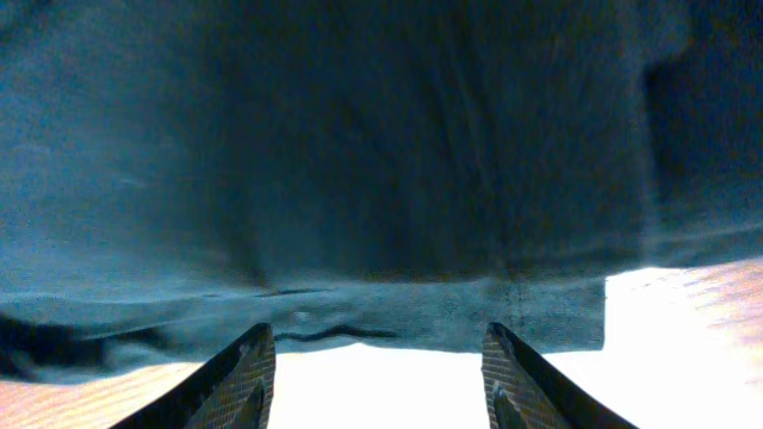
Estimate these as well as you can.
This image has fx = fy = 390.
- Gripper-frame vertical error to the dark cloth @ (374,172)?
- Go 35mm up.
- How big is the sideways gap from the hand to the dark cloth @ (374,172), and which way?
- 1mm left or so.
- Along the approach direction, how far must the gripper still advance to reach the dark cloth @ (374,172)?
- That'd be 36mm.
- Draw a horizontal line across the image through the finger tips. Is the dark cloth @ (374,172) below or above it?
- The dark cloth @ (374,172) appears above the finger tips in the image.
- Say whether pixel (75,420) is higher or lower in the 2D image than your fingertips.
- In the 2D image, pixel (75,420) appears lower than the fingertips.
